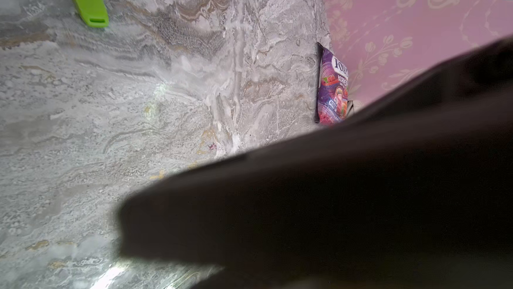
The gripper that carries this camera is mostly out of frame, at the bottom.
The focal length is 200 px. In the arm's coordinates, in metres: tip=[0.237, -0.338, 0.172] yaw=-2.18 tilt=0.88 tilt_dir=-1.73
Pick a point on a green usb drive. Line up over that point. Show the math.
Green usb drive: at (92, 12)
Where the gripper would land: (145, 211)
Gap right in the picture ≈ -0.029 m
Gap up in the picture ≈ 0.159 m
Picture right, in the arm's axes = (cos(yaw), sin(yaw)) = (cos(-2.18), sin(-2.18)) = (-0.572, -0.820)
Picture up, in the arm's axes = (-sin(yaw), cos(yaw)) = (0.820, -0.572)
Move = gap right · picture right + gap up · picture up = -0.029 · (-0.572, -0.820) + 0.159 · (0.820, -0.572) = (0.147, -0.067) m
New position = tip + move = (0.237, -0.338) + (0.147, -0.067) = (0.384, -0.405) m
Distance to move = √(0.147² + (-0.067)²) = 0.162 m
Lined up before moving (within 0.02 m)? 0.162 ≥ 0.02, so no
